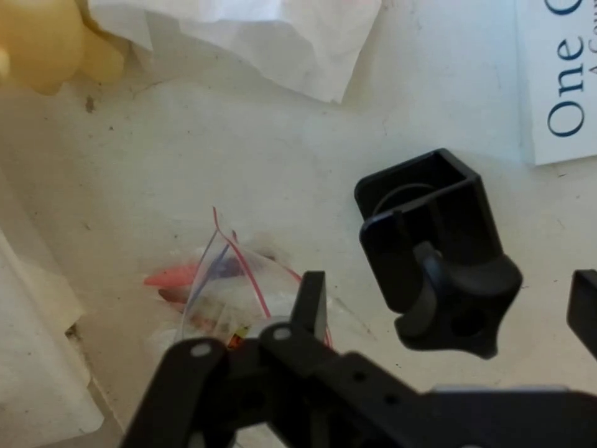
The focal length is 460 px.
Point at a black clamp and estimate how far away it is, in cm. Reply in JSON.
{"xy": [449, 277], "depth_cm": 13.5}
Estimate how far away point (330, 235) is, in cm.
25.7
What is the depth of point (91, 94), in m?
0.22
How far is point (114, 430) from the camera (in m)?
0.29
